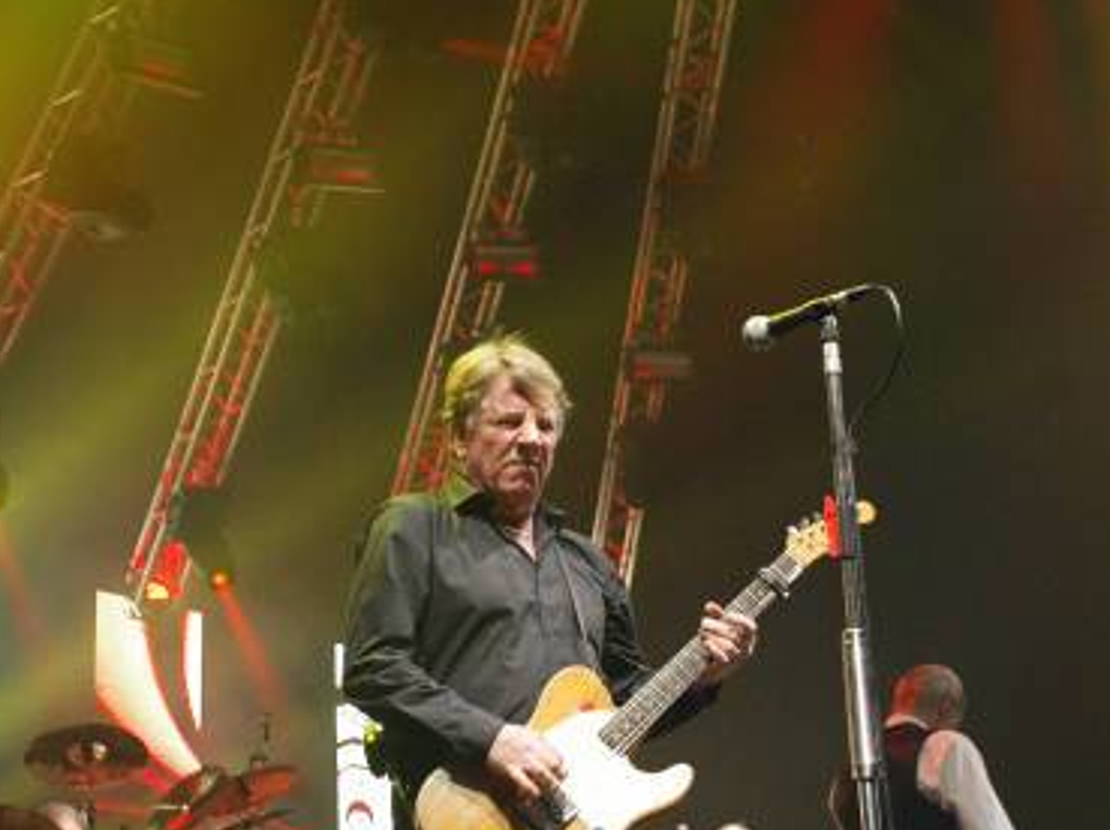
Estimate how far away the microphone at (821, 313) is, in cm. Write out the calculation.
Edge pixels: (741, 334), (888, 290)
Actual size across the view ≈ 24.1 cm
Size in the image = √((888 − 741)² + (334 − 290)²) = 153 px
Focal length ≈ 1930 px
Distance from the camera = focal length × actual size / size in the image = 1930 × 24.1 / 153 = 304.0 cm
